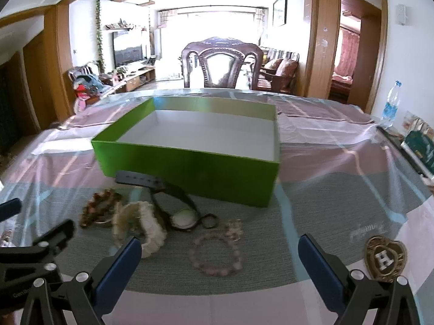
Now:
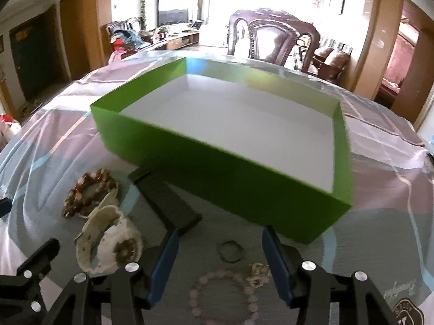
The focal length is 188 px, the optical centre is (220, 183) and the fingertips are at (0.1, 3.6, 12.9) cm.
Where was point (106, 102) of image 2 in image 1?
[103, 136]
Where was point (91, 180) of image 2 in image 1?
[100, 198]
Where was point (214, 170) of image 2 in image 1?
[187, 166]
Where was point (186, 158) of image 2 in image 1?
[167, 163]
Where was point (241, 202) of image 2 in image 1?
[209, 186]
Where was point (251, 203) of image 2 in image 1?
[215, 184]
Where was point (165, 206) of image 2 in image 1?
[159, 200]
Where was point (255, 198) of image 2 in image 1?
[216, 179]
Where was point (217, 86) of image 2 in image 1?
[180, 116]
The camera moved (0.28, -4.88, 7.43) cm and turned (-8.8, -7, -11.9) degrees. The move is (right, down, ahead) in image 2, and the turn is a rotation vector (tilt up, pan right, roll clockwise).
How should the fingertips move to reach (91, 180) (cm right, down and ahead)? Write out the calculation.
In image 1: (100, 198)
Lens distortion: noticeable, but triangulation still works here
With the camera's turn undone = (100, 198) rotated by (8.8, 7, 11.9) degrees = (132, 148)
Shift in x = 132 - 91 = 41 px
Pixels from centre = 132 - 220 = -88 px
Depth = (focal length × move right - pixels from centre × move ahead) / shift = (188 × 0.28 - (-88) × 7.43) / 41 = (52.64 - (-653.84)) / 41 = 706.48 / 41 = 17.2 cm
Right of the camera ≈ -14.3 cm
Down from the camera ≈ -0.3 cm
From the fingertips = (right, down, depth) - fingertips = (-14.3, -0.3, 17.2) - (0.1, 3.6, 12.9) = (-14.4, -3.9, 4.3) cm
Between the fingers? no
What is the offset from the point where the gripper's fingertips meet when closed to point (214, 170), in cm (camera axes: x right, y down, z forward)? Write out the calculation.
In image 1: (187, 166)
Lens distortion: small
With the camera's turn undone = (187, 166) rotated by (8.8, 7, 11.9) degrees = (217, 133)
Shift in y = 133 - 170 = -37 px
Pixels from centre = 133 - 183 = -50 px
Depth = (focal length × move down - pixels from centre × move ahead) / shift = (188 × (-4.88) - (-50) × 7.43) / (-37) = (-917.44 - (-371.5)) / (-37) = -545.94 / (-37) = 14.8 cm
Right of the camera = (x - centre x) × depth / focal length = (214 - 220) × 14.8 / 188 = -0.5 cm
Down from the camera = (y - centre y) × depth / focal length = (170 - 183) × 14.8 / 188 = -1.0 cm
From the fingertips = (right, down, depth) - fingertips = (-0.5, -1.0, 14.8) - (0.1, 3.6, 12.9) = (-0.6, -4.6, 1.9) cm
Between the fingers? no
